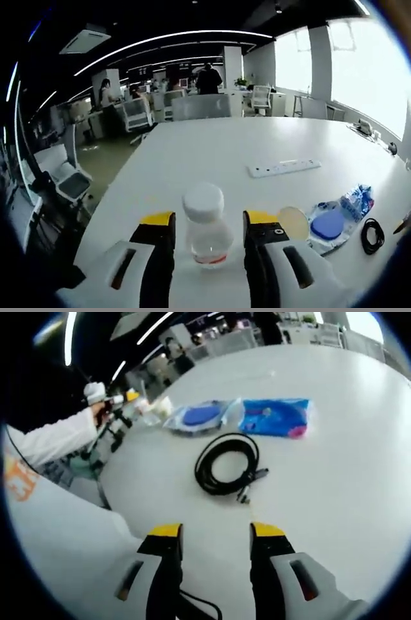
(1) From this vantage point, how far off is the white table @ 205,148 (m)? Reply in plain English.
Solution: The white table @ 205,148 is at a depth of 0.53 meters.
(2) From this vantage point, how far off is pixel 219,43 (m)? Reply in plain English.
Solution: Pixel 219,43 is at a depth of 4.17 meters.
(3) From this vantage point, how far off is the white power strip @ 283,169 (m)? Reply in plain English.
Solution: The white power strip @ 283,169 is at a depth of 0.38 meters.
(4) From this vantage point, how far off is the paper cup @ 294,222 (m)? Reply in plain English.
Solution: The paper cup @ 294,222 is at a depth of 0.16 meters.
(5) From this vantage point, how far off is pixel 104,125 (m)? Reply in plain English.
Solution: Pixel 104,125 is at a depth of 2.80 meters.
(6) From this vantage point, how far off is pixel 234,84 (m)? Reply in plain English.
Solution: Pixel 234,84 is at a depth of 3.29 meters.
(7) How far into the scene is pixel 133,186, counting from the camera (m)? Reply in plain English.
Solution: The distance between the camera and pixel 133,186 comes out to 0.35 meters.
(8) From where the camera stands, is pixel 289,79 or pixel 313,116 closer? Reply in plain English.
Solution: In the depth comparison of pixel 289,79 and pixel 313,116, the closer one is pixel 313,116.
